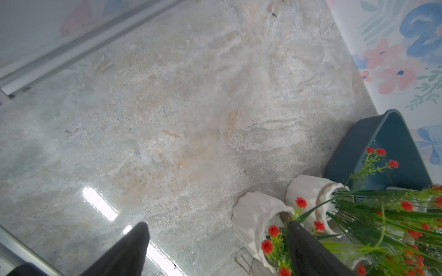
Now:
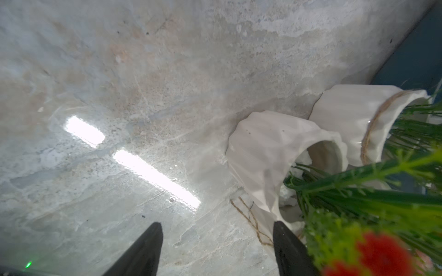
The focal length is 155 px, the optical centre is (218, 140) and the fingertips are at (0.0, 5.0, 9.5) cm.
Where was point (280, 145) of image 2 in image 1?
[261, 213]
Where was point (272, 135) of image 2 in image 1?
[257, 207]
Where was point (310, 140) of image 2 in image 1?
[275, 211]
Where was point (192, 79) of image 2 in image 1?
[214, 174]
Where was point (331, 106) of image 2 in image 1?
[296, 189]
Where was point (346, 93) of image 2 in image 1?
[302, 181]
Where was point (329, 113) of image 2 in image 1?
[295, 193]
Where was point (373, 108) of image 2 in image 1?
[316, 192]
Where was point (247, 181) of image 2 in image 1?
[245, 237]
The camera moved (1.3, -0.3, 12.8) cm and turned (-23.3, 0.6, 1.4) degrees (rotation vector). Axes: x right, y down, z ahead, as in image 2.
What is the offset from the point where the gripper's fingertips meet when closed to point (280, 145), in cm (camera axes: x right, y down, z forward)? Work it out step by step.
Same point in image 1: (261, 213)
Lens distortion: small
Without the rotation = (261, 213) rotated by (23.3, -0.6, -1.4) degrees = (256, 144)
Parallax in x = 256 - 280 = -24 px
Pixels from centre = 256 - 218 = 38 px
Depth = (focal length · move right - pixels from centre · move ahead) / parallax = (155 · 1.3 - 38 · 12.8) / (-24) = (201.5 - 486.4) / (-24) = -284.9 / (-24) = 11.9 cm
Right of the camera = (x - centre x) · depth / focal length = (280 - 218) · 11.9 / 155 = 4.8 cm
Down from the camera = (y - centre y) · depth / focal length = (145 - 140) · 11.9 / 155 = 0.4 cm
From the fingertips = (right, down, depth) - fingertips = (4.8, 0.4, 11.9) - (0.0, 5.0, 9.5) = (4.8, -4.6, 2.4) cm
Would the fingertips close on that exact spot? no
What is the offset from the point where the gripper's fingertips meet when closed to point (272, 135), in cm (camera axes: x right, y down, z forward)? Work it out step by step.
Same point in image 1: (257, 207)
Lens distortion: small
Without the rotation = (257, 207) rotated by (23.3, -0.6, -1.4) degrees = (253, 139)
Parallax in x = 253 - 272 = -19 px
Pixels from centre = 253 - 218 = 35 px
Depth = (focal length · move right - pixels from centre · move ahead) / parallax = (155 · 1.3 - 35 · 12.8) / (-19) = (201.5 - 448) / (-19) = -246.5 / (-19) = 13.0 cm
Right of the camera = (x - centre x) · depth / focal length = (272 - 218) · 13.0 / 155 = 4.5 cm
Down from the camera = (y - centre y) · depth / focal length = (135 - 140) · 13.0 / 155 = -0.4 cm
From the fingertips = (right, down, depth) - fingertips = (4.5, -0.4, 13.0) - (0.0, 5.0, 9.5) = (4.5, -5.4, 3.5) cm
Would the fingertips close on that exact spot? no
